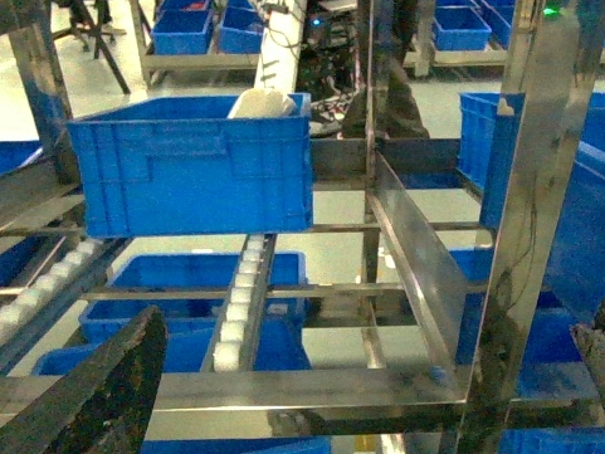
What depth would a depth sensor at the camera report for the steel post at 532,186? 0.31 m.
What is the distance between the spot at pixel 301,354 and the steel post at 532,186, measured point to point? 0.68 m.
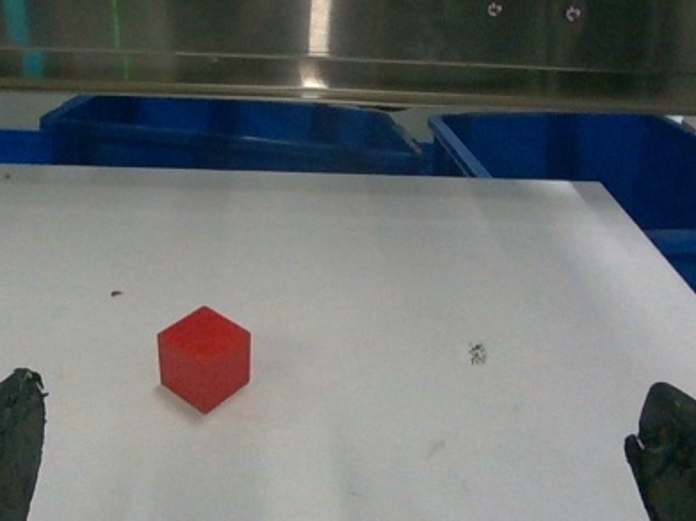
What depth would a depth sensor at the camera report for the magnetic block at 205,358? 0.35 m.
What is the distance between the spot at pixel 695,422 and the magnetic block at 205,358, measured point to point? 0.29 m.
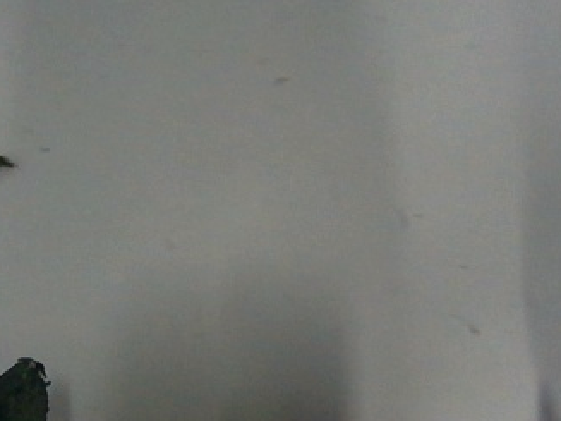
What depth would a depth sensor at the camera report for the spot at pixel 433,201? 0.13 m.
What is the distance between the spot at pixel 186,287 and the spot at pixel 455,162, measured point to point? 0.06 m.
